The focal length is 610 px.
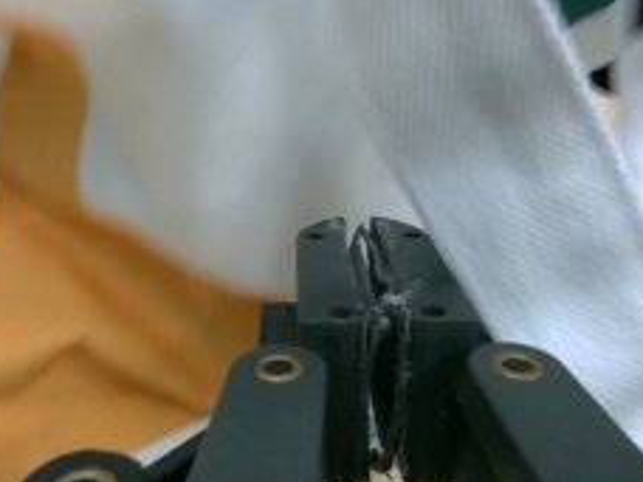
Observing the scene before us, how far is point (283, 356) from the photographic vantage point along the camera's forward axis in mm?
71

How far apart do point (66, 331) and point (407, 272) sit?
168mm

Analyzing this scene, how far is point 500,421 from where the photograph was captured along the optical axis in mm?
62

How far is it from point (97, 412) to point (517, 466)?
18.5cm

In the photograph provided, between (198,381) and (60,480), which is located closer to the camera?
(60,480)

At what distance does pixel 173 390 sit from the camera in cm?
22.5

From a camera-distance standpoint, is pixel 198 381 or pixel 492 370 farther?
pixel 198 381

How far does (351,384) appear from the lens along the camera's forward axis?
3.07 inches

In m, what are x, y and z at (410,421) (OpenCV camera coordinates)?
(0.011, 0.023, 0.078)

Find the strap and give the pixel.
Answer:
(503, 167)

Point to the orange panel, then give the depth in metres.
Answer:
(80, 339), 0.218 metres

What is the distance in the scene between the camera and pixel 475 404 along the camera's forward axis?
0.07 m

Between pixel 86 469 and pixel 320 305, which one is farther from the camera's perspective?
pixel 320 305

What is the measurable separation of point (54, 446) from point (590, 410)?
0.19m

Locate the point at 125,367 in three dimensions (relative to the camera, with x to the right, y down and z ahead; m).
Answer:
(-0.071, 0.046, 0.220)

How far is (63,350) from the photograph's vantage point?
0.707ft

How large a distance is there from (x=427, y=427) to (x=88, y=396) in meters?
0.17

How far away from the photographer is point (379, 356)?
0.270 ft

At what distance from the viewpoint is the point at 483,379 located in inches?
2.67
